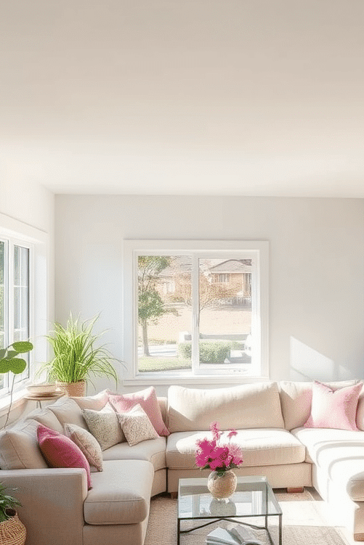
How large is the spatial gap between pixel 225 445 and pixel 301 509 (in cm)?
75

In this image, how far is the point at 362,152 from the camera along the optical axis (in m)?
4.72

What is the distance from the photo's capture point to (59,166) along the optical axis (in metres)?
5.35

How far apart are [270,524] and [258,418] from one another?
1.41 meters

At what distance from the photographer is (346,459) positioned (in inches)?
177

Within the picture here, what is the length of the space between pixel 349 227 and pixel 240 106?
352cm

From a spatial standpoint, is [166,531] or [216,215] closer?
[166,531]

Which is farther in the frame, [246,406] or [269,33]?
[246,406]

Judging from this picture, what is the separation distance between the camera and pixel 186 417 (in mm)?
5643

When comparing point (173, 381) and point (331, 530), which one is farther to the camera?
point (173, 381)

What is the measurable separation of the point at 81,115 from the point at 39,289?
2.74 m

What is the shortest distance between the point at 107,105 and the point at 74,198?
124 inches

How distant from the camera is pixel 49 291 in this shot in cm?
642

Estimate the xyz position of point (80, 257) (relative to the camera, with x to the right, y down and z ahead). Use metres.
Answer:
(-1.03, -0.14, 6.68)

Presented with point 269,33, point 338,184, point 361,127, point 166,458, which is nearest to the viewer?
point 269,33

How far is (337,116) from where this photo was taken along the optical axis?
150 inches

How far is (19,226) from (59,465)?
219cm

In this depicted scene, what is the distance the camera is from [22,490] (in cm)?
371

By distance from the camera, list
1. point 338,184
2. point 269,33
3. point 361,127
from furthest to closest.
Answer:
1. point 338,184
2. point 361,127
3. point 269,33

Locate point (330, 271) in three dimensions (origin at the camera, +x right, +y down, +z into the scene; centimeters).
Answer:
(156, -1, 679)

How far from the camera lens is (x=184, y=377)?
21.8 feet

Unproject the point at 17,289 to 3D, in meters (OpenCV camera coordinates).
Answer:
(-1.45, 0.16, 5.81)

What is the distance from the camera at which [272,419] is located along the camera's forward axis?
5663 mm
